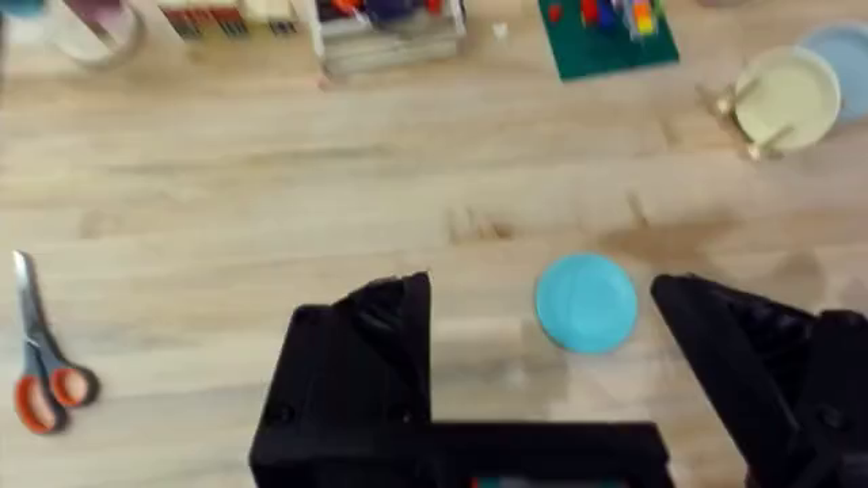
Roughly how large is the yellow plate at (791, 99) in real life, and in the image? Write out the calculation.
True size ≈ 11.4 cm
Edge pixels: (787, 48), (787, 151)
Size in the image = 151 - 48 = 103 px
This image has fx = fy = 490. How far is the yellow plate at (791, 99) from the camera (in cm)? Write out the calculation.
Depth = focal length · true size / size in the image = 490 · 11.4 / 103 = 54.2 cm
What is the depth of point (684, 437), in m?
0.538
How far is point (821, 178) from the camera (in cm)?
60.8
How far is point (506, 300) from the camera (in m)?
0.570
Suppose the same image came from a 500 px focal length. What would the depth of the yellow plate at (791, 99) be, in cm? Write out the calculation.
Depth = focal length · true size / size in the image = 500 · 11.4 / 103 = 55.3 cm
